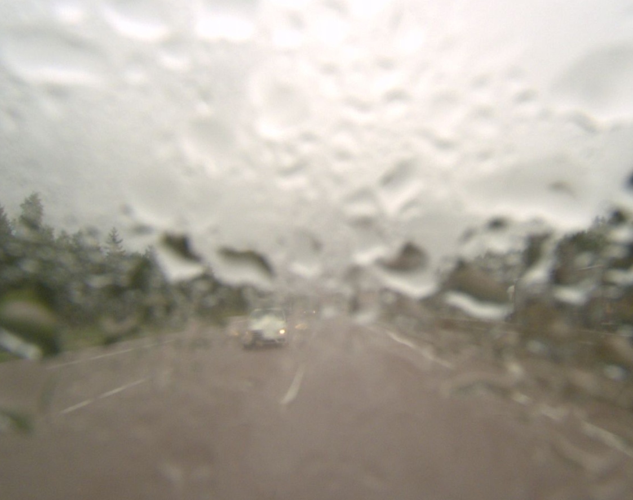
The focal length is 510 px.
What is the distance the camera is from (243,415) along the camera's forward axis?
772 cm

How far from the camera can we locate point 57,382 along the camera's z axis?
12.4 m

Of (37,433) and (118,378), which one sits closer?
(37,433)

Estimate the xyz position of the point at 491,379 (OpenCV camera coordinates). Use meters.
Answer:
(3.66, 2.73, 10.43)

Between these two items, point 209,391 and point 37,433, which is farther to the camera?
point 209,391

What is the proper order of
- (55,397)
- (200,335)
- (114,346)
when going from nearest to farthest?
(55,397)
(114,346)
(200,335)

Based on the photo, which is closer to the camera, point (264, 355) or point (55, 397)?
point (55, 397)

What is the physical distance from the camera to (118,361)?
16741 mm

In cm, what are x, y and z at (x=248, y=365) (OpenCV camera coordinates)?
(-200, 339, 1466)

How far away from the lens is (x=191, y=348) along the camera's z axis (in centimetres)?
2184

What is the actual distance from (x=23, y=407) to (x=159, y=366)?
5.57 m

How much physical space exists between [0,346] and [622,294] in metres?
35.5

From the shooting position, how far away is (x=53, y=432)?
7.10 meters

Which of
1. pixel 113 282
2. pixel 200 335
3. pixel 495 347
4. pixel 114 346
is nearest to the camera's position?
pixel 495 347

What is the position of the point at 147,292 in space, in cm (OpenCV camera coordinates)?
(-2258, 595, 6847)

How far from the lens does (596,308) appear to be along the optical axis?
98.5 feet

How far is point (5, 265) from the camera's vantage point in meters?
39.7

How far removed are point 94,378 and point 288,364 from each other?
5.17 m

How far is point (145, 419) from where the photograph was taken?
7835 mm

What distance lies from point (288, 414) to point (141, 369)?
8.25 meters

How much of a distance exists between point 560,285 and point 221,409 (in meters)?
32.1

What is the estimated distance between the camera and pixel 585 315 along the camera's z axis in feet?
100

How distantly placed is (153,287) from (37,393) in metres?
60.7
